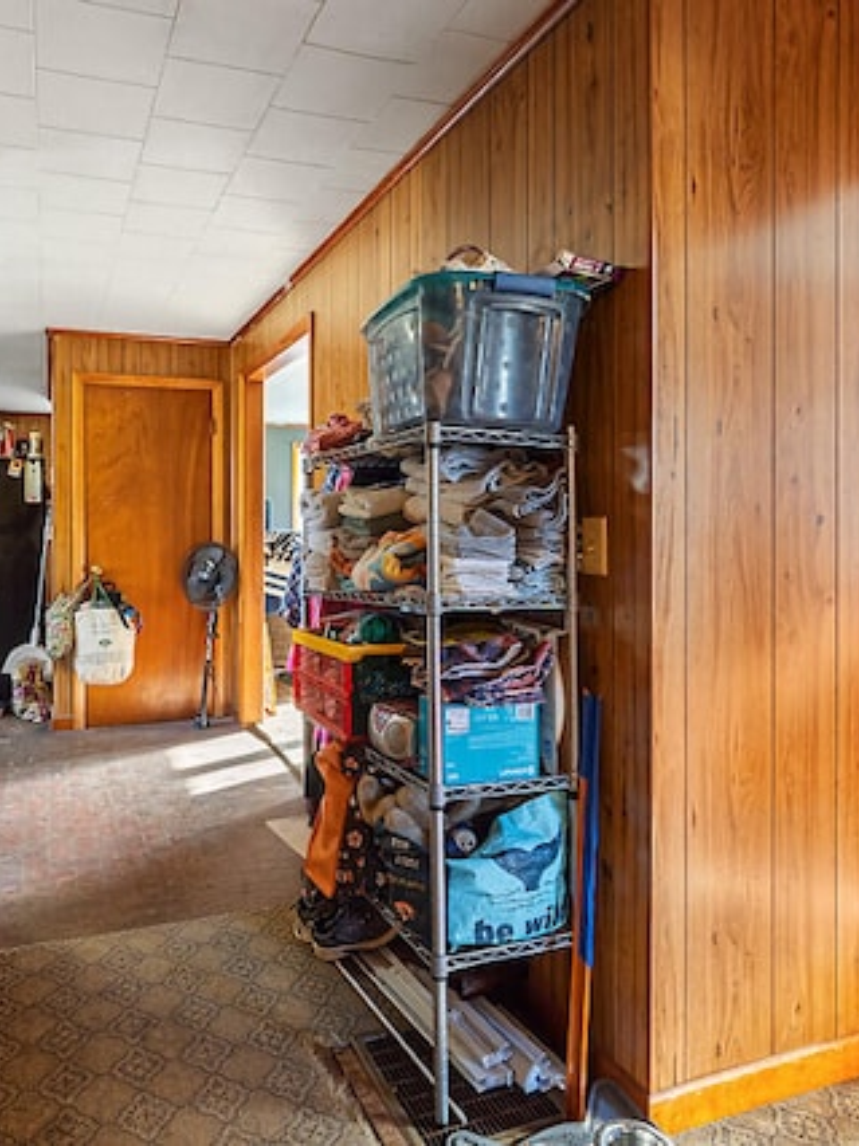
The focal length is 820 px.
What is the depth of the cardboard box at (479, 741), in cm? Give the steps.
Edge pixels: (416, 741), (542, 741)
Real size: about 27.6 cm
Apparent size = 542 - 416 = 126 px
Depth = focal length * real size / apparent size = 820 * 27.6 / 126 = 179.6 cm
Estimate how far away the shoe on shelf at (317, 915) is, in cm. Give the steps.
Edge pixels: (312, 887), (312, 942)
Real size: about 16.1 cm
Apparent size = 942 - 887 = 55 px
Depth = focal length * real size / apparent size = 820 * 16.1 / 55 = 240.0 cm
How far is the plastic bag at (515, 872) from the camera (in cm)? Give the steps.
Edge pixels: (510, 807), (510, 944)
Real size: about 30.0 cm
Apparent size = 944 - 807 = 137 px
Depth = focal length * real size / apparent size = 820 * 30.0 / 137 = 179.6 cm
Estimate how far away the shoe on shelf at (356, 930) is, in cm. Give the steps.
Edge pixels: (308, 931), (395, 931)
Real size: about 24.7 cm
Apparent size = 395 - 308 = 87 px
Depth = focal length * real size / apparent size = 820 * 24.7 / 87 = 232.8 cm
